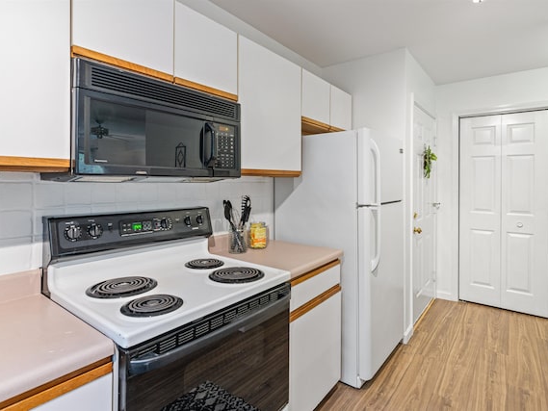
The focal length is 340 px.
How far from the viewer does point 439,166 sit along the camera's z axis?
12.1 feet

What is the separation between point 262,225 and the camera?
2196 mm

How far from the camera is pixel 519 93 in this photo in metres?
3.21

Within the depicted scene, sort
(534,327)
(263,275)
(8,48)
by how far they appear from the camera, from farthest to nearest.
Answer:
(534,327)
(263,275)
(8,48)

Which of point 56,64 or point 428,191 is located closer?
point 56,64

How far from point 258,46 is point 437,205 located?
110 inches

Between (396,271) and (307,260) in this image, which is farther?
(396,271)

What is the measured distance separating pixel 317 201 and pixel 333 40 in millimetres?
1270

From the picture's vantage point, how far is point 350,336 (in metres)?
2.13

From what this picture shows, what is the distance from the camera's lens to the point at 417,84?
296cm

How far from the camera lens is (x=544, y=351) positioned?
101 inches

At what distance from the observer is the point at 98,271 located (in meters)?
1.44

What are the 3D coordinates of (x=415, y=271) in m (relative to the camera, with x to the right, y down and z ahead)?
(1.30, 0.61, 3.05)

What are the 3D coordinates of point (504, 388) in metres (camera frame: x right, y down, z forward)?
(1.48, 1.18, 2.12)

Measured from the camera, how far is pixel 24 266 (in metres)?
1.31

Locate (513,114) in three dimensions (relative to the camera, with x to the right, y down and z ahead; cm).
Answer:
(240, -92, 330)

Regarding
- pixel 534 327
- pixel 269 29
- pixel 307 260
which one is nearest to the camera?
pixel 307 260

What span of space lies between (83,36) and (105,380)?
43.2 inches

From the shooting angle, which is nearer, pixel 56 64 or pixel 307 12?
pixel 56 64

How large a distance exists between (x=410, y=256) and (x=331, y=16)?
1972 millimetres

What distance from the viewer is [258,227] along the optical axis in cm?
217

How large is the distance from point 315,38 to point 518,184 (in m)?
2.51

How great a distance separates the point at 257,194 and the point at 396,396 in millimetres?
1567
